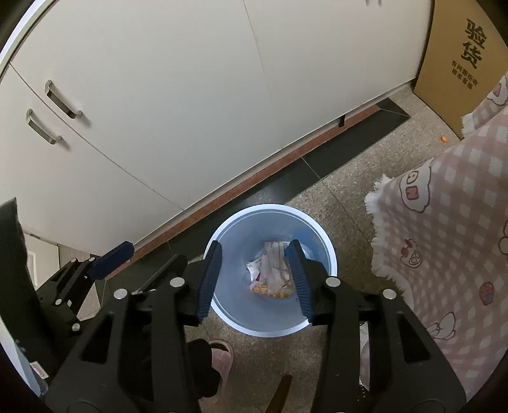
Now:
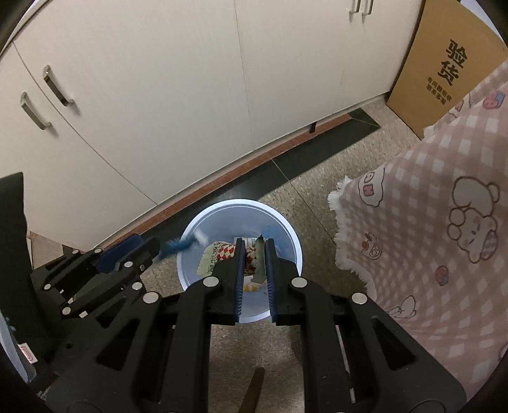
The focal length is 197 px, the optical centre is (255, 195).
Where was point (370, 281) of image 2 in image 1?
[407, 290]
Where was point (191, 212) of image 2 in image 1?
[220, 215]
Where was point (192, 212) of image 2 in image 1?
[221, 215]
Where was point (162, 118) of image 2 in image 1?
[179, 121]
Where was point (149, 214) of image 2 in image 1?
[176, 220]
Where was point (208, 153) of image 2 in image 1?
[233, 154]
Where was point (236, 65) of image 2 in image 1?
[252, 59]
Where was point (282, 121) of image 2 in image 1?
[310, 115]
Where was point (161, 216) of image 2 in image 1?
[188, 221]
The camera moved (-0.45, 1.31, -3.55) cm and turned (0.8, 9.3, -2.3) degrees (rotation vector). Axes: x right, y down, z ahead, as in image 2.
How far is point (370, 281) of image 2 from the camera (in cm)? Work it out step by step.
Match in image 1: (407, 290)
Lens distortion: too large to triangulate
Depth by eye ≈ 31.9 cm
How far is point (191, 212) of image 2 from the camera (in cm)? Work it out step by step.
Match in image 1: (220, 215)
Lens distortion: small
With the camera's turn undone = (220, 215) rotated by (-0.8, -9.3, 2.3) degrees = (185, 217)
Disparity in x = 185 - 191 = -6 px, too small to triangulate
Depth by eye ≈ 68.3 cm
